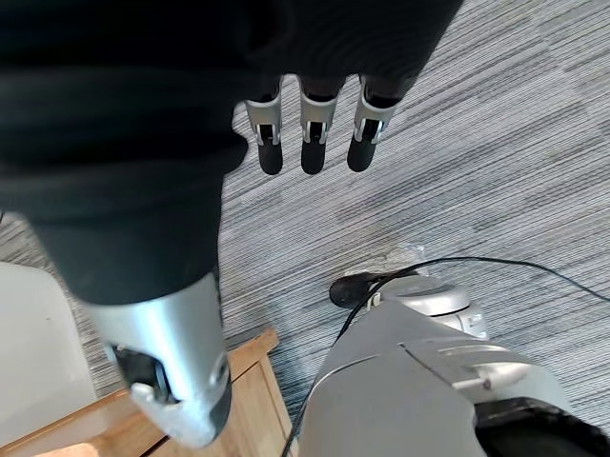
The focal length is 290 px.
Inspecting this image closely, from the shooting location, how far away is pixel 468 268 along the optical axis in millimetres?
580

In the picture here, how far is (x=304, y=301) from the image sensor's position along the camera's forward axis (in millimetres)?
659

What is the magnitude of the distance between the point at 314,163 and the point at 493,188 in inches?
21.22

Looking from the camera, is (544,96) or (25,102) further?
(544,96)

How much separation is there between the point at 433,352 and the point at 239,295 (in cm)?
58.9

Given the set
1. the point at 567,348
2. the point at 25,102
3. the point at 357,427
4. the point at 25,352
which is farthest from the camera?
the point at 25,352

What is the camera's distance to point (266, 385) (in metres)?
0.55

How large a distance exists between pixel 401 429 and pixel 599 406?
2.373ft

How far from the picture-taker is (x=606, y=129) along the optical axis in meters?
0.53

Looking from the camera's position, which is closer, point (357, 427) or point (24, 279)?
point (357, 427)

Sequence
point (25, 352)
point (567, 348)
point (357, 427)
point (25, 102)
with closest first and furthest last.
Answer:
point (25, 102), point (357, 427), point (567, 348), point (25, 352)

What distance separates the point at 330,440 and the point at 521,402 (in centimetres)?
7.6

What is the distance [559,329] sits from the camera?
0.55 m

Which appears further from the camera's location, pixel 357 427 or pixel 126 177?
pixel 357 427

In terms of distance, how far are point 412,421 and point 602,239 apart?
26.63 inches

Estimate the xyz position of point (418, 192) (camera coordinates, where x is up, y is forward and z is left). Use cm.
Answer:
(9.8, 60.0, -25.3)

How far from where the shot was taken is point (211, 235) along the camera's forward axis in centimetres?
6.5

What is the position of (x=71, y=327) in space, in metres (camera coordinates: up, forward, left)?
(-0.247, 0.810, 0.636)

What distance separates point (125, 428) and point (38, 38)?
0.34 metres

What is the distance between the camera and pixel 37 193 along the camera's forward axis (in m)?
0.04

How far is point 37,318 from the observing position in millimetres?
735

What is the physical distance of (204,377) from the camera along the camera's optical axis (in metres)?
0.07

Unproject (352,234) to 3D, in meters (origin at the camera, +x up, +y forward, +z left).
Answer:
(0.011, 0.632, -0.121)
